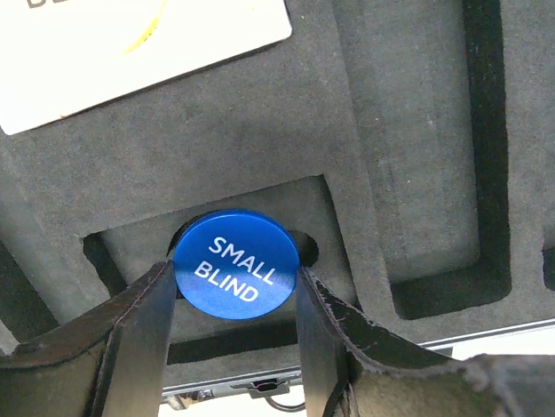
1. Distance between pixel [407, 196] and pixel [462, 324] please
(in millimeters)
53 mm
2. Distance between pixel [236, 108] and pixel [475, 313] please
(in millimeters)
115 mm
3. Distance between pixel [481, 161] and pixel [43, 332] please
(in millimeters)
201 mm
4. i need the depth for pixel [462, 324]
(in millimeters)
149 mm
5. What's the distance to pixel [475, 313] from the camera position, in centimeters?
14.7 cm
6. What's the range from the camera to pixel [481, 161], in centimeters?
13.7 cm
